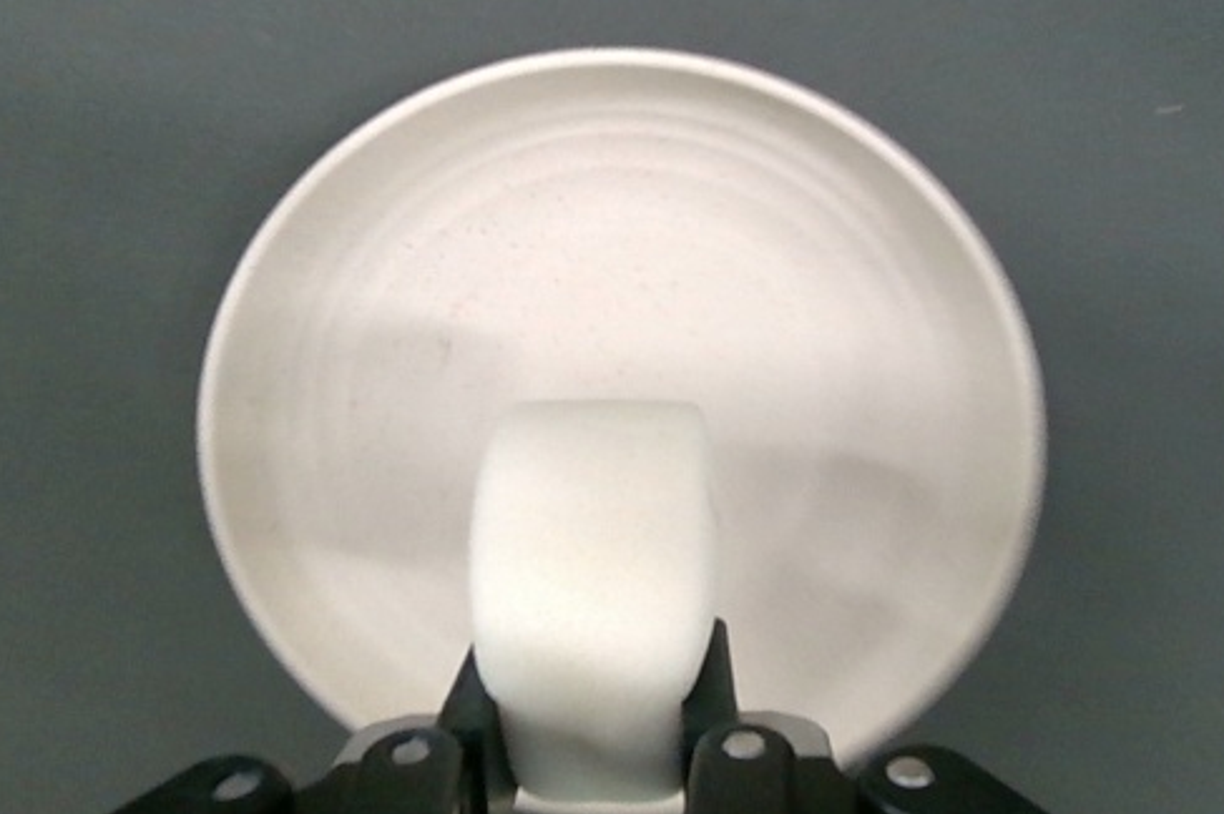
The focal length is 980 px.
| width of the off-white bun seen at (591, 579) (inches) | 1.3 |
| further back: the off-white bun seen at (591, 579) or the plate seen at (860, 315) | plate |
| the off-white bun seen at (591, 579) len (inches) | 2.3 |
